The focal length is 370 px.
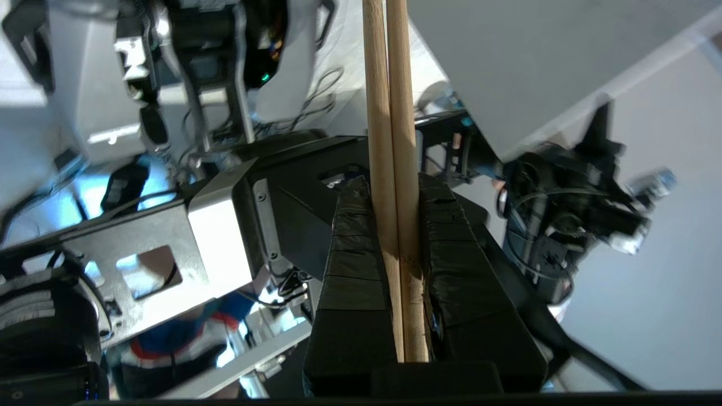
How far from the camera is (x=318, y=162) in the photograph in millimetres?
463

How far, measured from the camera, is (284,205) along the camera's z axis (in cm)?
42.2

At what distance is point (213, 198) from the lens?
40.8 centimetres

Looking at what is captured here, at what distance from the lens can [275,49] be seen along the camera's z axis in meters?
0.767

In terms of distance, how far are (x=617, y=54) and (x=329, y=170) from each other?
32.3 cm

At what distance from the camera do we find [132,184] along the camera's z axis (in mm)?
1256

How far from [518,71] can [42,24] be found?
0.664 m

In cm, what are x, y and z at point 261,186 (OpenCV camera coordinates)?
(-11.7, -2.3, 43.9)

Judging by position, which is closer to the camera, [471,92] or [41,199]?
[471,92]

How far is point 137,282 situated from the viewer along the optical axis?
1.304 feet

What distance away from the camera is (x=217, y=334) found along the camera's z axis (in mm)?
1345

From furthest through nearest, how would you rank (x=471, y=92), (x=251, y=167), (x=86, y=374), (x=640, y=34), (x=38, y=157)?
(x=38, y=157) → (x=251, y=167) → (x=86, y=374) → (x=471, y=92) → (x=640, y=34)

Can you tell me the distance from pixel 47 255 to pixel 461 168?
0.572 metres

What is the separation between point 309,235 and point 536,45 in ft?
0.930

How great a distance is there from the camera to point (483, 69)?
204 millimetres

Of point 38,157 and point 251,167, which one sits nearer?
point 251,167

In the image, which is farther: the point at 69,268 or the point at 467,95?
the point at 69,268

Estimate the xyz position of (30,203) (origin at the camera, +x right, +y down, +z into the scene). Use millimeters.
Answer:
(-1034, -7, 1149)

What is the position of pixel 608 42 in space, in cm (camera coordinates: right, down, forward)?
(11.1, -7.3, 16.2)

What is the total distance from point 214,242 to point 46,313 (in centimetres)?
15.9

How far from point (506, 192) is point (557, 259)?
12.7 cm

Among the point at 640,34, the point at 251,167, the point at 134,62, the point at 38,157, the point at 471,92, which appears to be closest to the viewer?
the point at 640,34

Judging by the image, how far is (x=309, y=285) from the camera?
1.657 feet
